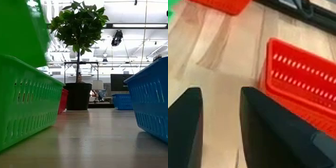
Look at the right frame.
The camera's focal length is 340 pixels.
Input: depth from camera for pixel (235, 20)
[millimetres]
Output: Depth: 615 mm.
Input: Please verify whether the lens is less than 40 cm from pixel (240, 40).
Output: Nope
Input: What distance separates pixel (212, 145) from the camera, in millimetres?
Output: The depth is 384 mm.
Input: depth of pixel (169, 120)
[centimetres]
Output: Maybe 8.1 cm.
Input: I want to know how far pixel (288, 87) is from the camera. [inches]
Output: The depth is 20.2 in.
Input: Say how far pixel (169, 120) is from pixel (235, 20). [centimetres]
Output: Around 54.8 cm.
